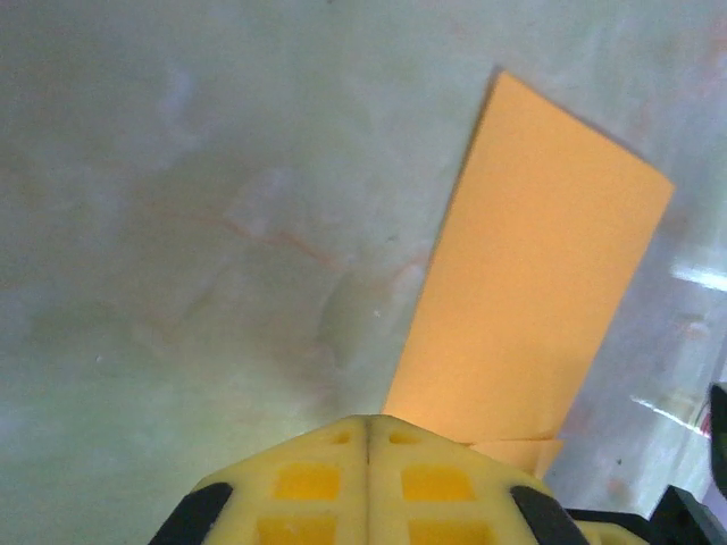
| the tabletop at pixel x=693, y=278 depth value | 232 mm |
| the point at x=504, y=292 depth | 124 mm |
| closest between the point at x=573, y=342 and the point at x=310, y=315 | The point at x=310, y=315 |
| spatial distance the point at x=427, y=344 to the tabletop at pixel x=693, y=278 | 199 mm |
| spatial distance the point at x=649, y=265 to the point at x=687, y=22 | 90 mm |
